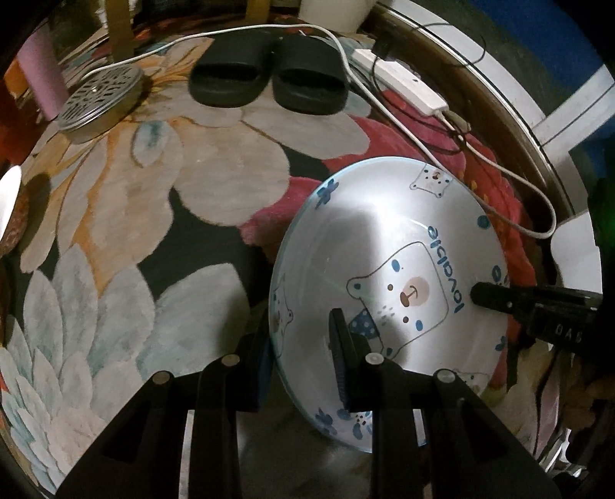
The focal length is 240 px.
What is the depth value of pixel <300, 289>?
0.124 m
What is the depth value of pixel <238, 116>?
0.218 m
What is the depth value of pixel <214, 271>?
0.169 m
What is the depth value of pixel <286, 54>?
0.212 m
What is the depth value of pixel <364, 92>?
0.263 m
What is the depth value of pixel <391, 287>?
0.145 m
